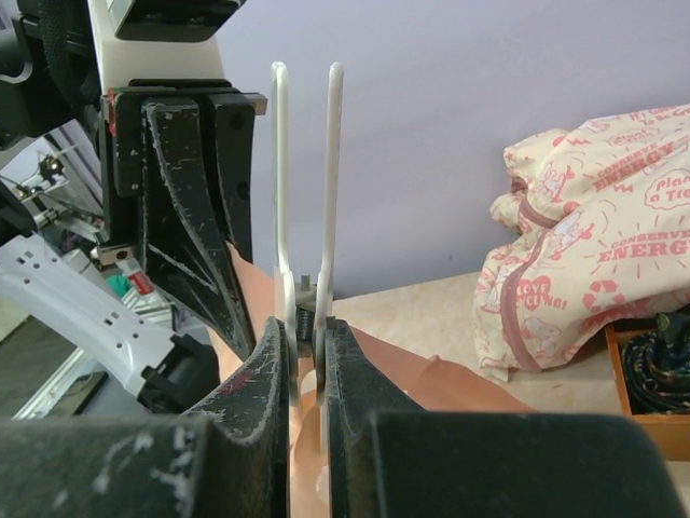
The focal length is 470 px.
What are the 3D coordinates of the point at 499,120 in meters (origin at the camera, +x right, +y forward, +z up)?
(0.188, 0.575, 0.169)

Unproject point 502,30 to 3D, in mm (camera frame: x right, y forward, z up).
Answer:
(174, 519, 252)

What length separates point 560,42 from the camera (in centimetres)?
51.4

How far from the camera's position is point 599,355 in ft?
1.487

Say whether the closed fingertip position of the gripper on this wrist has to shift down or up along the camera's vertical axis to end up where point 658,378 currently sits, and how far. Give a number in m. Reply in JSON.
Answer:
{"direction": "down", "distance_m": 0.067}

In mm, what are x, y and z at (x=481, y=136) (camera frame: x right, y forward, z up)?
(171, 591, 153)

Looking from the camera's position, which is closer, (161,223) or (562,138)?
(161,223)

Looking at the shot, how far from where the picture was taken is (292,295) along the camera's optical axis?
12.8cm

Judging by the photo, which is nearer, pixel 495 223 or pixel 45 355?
pixel 495 223

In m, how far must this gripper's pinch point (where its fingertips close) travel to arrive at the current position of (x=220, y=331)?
0.097

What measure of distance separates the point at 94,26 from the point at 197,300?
0.430ft

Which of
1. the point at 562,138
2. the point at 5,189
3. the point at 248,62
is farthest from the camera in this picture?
the point at 248,62

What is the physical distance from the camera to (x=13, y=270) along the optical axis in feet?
1.423

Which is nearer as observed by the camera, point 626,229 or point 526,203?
point 626,229

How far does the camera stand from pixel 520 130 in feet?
1.891

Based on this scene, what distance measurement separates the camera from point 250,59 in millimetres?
598

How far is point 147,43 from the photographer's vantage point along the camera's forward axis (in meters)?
0.198

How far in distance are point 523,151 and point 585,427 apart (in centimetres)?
56.6

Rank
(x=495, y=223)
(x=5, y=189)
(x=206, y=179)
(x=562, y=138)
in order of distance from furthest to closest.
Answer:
(x=495, y=223), (x=562, y=138), (x=5, y=189), (x=206, y=179)

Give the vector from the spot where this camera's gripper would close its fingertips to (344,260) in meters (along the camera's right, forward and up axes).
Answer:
(0.007, 0.603, 0.019)

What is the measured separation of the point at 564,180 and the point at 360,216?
0.294 m

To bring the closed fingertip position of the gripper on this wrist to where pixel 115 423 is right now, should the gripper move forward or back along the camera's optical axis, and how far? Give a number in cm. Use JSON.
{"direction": "back", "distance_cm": 11.6}

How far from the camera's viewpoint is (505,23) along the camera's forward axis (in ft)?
1.692

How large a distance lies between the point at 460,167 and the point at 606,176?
19.4 cm

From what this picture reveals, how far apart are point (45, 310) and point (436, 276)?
51.8 centimetres

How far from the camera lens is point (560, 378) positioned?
452mm

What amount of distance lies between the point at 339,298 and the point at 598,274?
0.473 m
